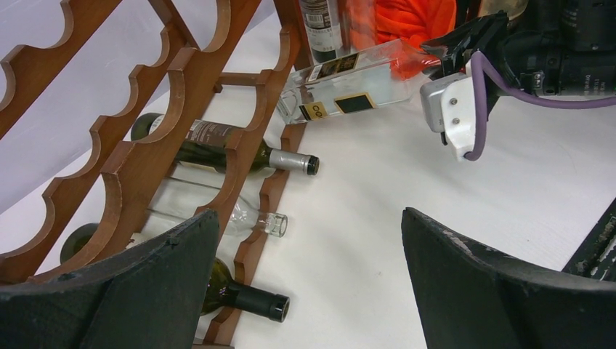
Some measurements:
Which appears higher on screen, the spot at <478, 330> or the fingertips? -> the fingertips
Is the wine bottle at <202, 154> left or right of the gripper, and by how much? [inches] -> left 6.2
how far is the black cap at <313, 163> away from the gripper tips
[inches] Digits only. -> 11.7
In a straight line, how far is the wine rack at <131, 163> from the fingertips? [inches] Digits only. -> 5.6
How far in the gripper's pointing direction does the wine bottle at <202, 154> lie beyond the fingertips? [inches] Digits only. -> 9.1
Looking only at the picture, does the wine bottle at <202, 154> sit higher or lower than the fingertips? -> higher
